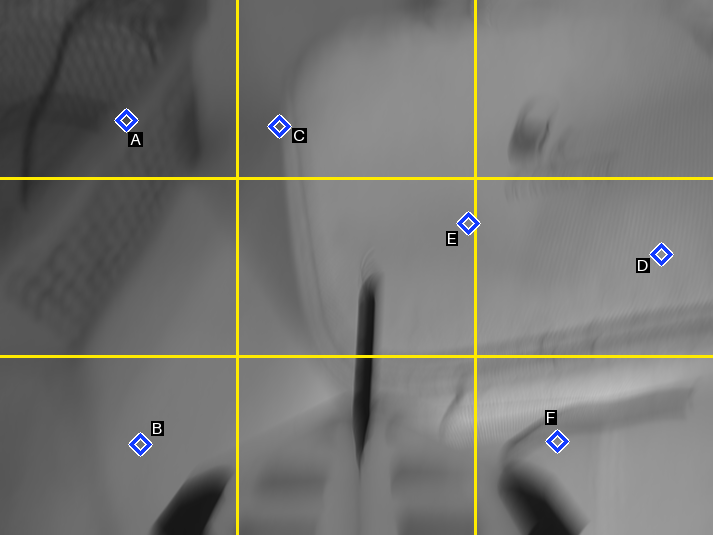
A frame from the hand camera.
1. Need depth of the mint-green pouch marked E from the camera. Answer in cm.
19.7 cm
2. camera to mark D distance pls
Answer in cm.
17.9 cm
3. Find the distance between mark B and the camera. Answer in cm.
24.0 cm
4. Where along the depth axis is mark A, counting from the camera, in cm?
21.8 cm
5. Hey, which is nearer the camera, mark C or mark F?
mark F
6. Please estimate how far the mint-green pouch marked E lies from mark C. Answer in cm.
22.1 cm
